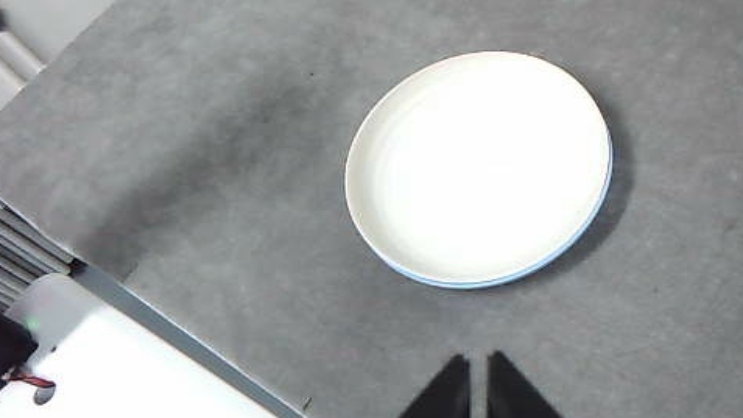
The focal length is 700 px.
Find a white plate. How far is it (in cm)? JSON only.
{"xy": [478, 167], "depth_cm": 54.3}
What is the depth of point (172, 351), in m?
0.538
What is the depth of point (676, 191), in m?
0.497
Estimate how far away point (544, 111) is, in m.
0.548
